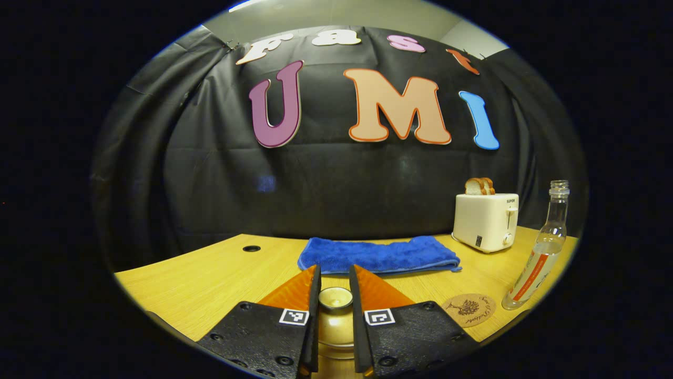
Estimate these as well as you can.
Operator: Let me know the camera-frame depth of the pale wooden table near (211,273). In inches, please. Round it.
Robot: roughly 9 in
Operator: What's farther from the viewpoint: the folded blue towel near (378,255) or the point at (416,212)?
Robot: the point at (416,212)
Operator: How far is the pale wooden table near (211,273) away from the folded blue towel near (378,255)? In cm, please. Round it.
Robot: roughly 35 cm
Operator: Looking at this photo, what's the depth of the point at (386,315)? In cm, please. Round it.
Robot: roughly 6 cm
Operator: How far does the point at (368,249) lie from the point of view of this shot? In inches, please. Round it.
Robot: roughly 14 in
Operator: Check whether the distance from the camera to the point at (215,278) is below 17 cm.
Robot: no
